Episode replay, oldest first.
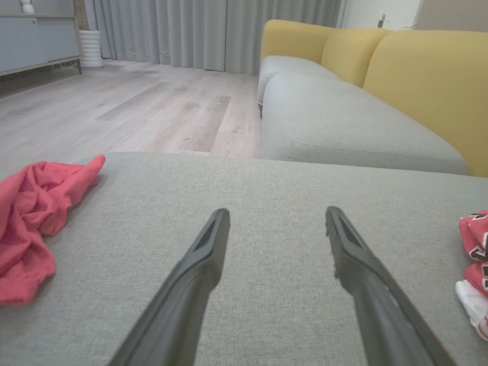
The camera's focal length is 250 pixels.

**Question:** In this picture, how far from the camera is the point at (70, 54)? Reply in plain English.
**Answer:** The camera is 245.2 cm from the point at (70, 54).

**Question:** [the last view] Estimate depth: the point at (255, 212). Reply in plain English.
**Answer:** It's roughly 29.5 cm from the lens.

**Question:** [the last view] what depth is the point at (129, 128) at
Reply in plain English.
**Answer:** The point at (129, 128) sits about 150.8 cm away.

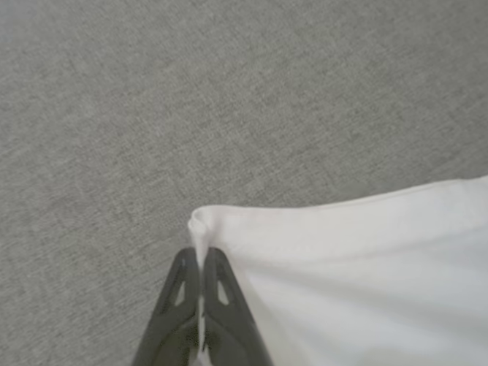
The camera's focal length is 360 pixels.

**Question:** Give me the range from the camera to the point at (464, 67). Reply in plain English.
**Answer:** Roughly 14.8 cm from the viewpoint.

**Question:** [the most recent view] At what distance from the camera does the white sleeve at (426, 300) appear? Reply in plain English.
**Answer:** 11.7 cm, roughly.

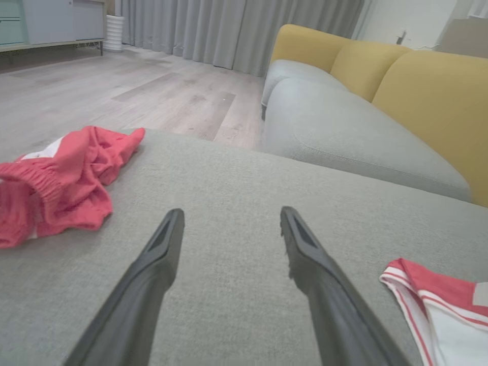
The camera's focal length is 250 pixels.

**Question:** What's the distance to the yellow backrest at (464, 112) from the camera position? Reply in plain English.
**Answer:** Roughly 87.9 cm.

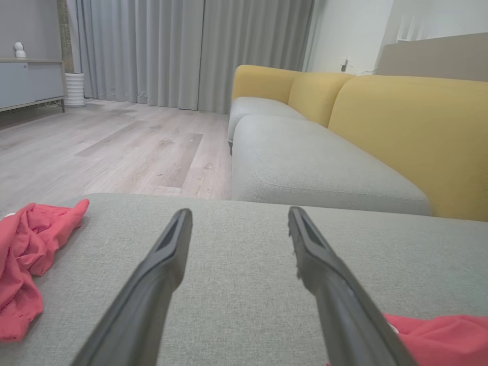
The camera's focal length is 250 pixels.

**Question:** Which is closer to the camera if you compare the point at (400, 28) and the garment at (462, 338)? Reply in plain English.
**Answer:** Going with the garment at (462, 338).

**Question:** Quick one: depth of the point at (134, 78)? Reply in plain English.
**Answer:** Its depth is about 351.1 cm.

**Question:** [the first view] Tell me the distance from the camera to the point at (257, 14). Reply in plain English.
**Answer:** Looks like 326.1 cm.

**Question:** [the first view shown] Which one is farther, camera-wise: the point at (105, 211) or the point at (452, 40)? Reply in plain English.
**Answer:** The point at (452, 40), it's more distant.

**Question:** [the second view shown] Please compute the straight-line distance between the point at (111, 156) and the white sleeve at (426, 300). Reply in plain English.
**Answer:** I'd say 11.6 cm.

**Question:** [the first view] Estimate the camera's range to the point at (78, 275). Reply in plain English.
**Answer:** Depth: 22.2 cm.

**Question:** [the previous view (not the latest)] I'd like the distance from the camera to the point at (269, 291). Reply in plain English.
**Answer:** That's 21.4 cm.

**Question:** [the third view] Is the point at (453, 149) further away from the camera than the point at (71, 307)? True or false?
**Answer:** true

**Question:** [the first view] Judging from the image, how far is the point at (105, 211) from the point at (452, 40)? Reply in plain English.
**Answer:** That's roughly 121.5 cm.

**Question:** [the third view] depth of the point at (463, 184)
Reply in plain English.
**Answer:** 72.2 cm or so.

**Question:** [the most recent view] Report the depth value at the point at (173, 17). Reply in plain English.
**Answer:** That's 325.7 cm.

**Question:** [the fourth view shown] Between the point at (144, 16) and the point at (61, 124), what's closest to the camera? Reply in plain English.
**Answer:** It's the point at (61, 124).

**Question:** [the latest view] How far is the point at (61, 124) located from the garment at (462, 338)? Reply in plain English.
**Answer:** roughly 271.5 cm

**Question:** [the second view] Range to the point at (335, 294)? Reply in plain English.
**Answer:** 11.5 cm or so.

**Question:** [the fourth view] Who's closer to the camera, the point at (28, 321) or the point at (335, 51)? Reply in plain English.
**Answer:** Going with the point at (28, 321).

